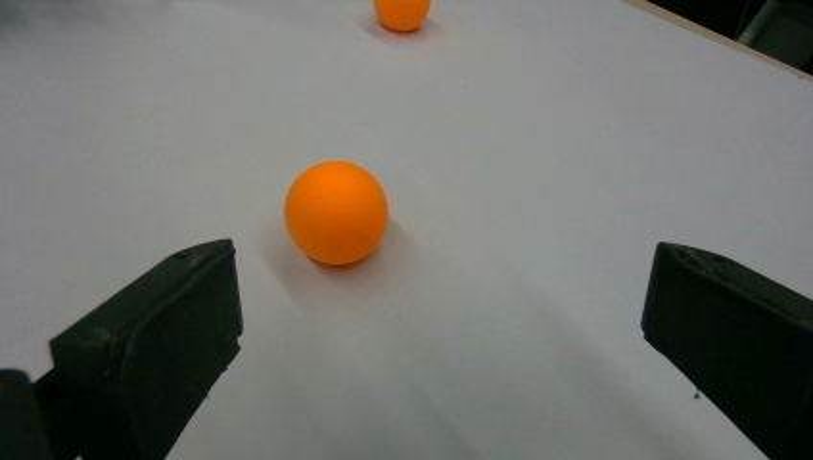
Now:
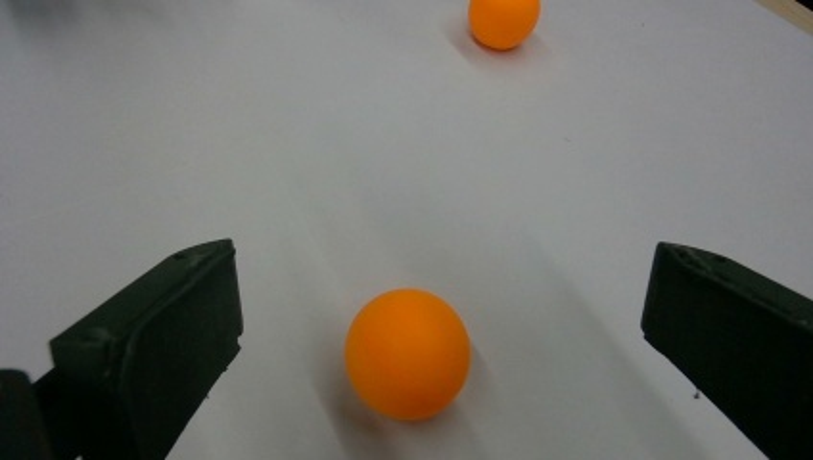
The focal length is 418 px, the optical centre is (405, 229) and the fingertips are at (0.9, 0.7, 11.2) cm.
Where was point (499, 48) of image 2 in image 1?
[404, 30]
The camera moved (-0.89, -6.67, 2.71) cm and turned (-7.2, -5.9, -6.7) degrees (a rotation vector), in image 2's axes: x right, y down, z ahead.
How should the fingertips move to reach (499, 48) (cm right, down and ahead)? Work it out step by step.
Match in image 1: (404, 30)
Lens distortion: small
With the camera's turn undone = (404, 30) rotated by (7.2, 5.9, 6.7) degrees = (477, -37)
Parallax in y = -37 − 48 = -85 px
Pixels from centre = -37 − 229 = -266 px
Depth = (focal length × move down − pixels from centre × move ahead) ÷ parallax = (418 × (-6.67) − (-266) × 2.71) ÷ (-85) = (-2788.06 − (-720.86)) ÷ (-85) = -2067.2 ÷ (-85) = 24.3 cm
Right of the camera = (x − centre x) × depth ÷ focal length = (499 − 405) × 24.3 ÷ 418 = 5.5 cm
Down from the camera = (y − centre y) × depth ÷ focal length = (48 − 229) × 24.3 ÷ 418 = -10.5 cm
From the fingertips = (right, down, depth) − fingertips = (5.5, -10.5, 24.3) − (0.9, 0.7, 11.2) = (4.6, -11.2, 13.1) cm
If I closed now, would that point be between the fingertips? no
